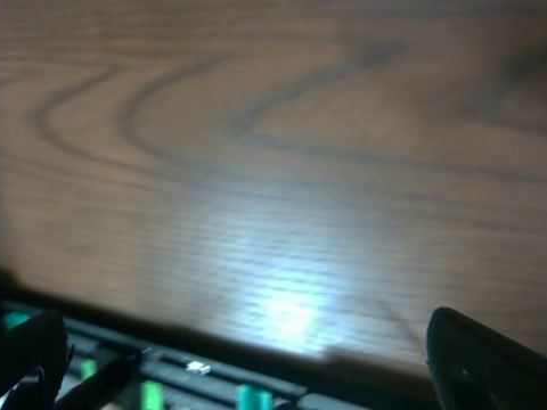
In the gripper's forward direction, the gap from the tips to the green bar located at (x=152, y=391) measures 132mm.
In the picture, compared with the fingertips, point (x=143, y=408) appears lower.
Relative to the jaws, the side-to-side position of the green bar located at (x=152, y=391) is 72mm left.
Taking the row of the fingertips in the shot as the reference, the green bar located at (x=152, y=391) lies below it.
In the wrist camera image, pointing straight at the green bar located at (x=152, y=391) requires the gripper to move down.
